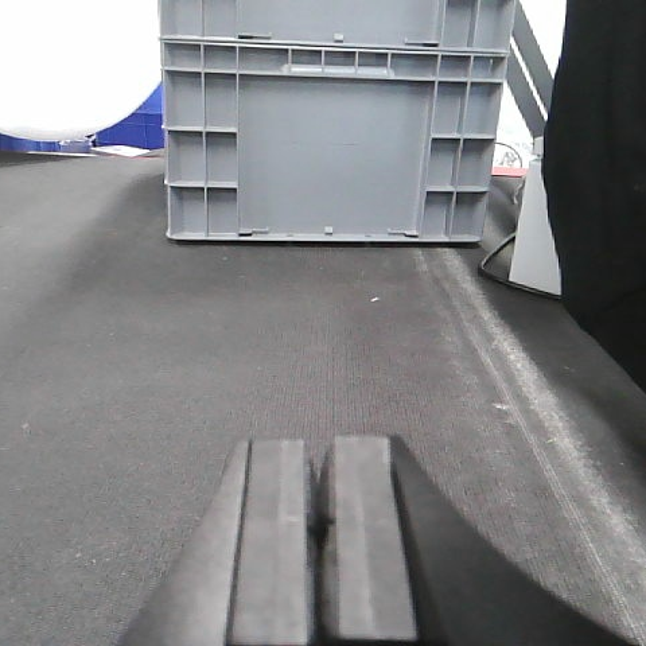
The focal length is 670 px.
Work out how long the grey crate @ column 298, row 141 is.
[A] 265mm
[B] 380mm
Answer: B
Grasp planning: width of the grey crate @ column 298, row 141?
[A] 125mm
[B] 392mm
[C] 70mm
[D] 221mm
Answer: D
